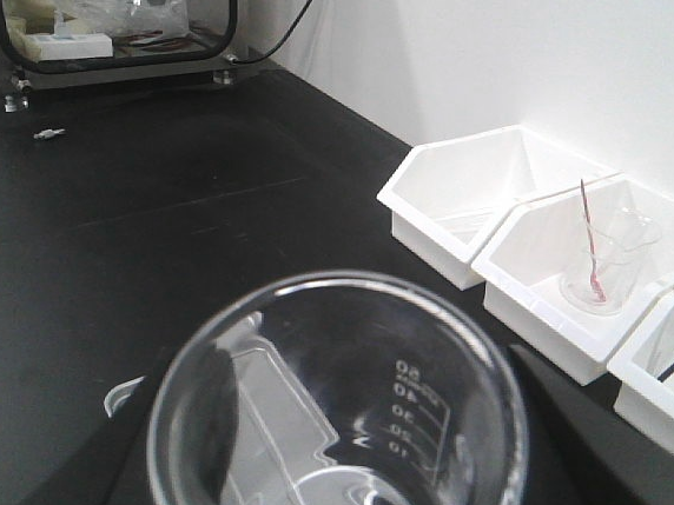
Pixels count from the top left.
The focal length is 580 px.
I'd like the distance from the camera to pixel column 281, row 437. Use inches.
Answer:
Maybe 4.7 inches.
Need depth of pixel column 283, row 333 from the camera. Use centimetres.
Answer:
Pixel column 283, row 333 sits about 11.7 centimetres away.
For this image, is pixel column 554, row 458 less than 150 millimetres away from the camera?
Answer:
Yes
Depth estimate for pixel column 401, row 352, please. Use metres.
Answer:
The depth is 0.117 metres.
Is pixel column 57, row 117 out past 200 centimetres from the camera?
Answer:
No
